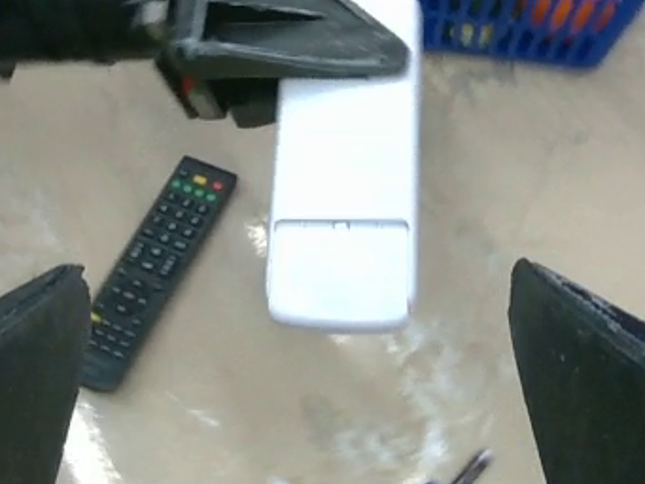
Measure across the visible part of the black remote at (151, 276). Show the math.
Real span ~ 4.5 cm
Endpoints: (121, 258), (175, 290)
Span in the image = sqrt((175 - 121)**2 + (290 - 258)**2) = 63 px
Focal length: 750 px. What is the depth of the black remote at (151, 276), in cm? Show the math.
Distance = focal length * real span / span in the image = 750 * 4.5 / 63 = 53.6 cm
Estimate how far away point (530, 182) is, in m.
0.563
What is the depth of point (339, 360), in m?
0.506
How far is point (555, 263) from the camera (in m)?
0.531
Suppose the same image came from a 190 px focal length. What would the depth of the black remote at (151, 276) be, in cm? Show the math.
Distance = focal length * real span / span in the image = 190 * 4.5 / 63 = 13.6 cm
